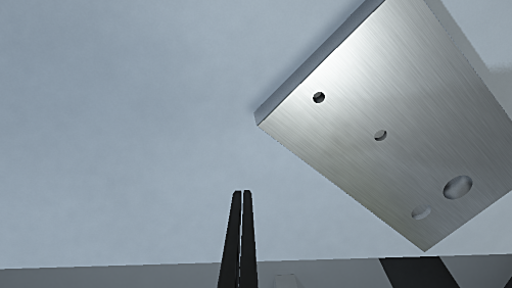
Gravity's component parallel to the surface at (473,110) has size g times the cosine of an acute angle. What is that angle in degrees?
approximately 90°
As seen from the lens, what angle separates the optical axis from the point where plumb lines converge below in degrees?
approximately 34°
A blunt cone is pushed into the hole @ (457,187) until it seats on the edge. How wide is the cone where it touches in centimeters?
approximately 2 cm
